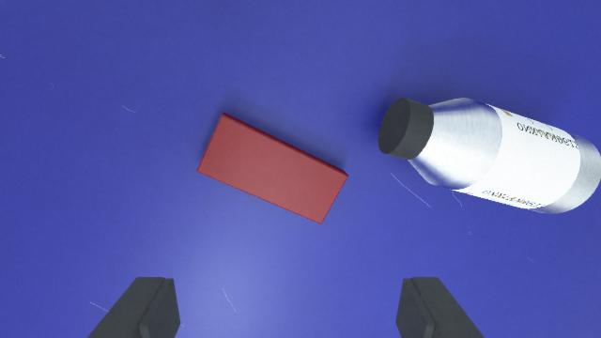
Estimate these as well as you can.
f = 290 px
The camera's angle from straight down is 18°.
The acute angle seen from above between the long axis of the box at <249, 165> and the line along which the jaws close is 26°.
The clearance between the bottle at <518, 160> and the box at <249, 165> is 1 inch.
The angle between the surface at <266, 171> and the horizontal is 0°.
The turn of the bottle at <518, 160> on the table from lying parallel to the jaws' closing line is 15°.
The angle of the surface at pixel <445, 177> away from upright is 35°.
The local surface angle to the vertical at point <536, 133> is 48°.
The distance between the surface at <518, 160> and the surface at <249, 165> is 5 inches.
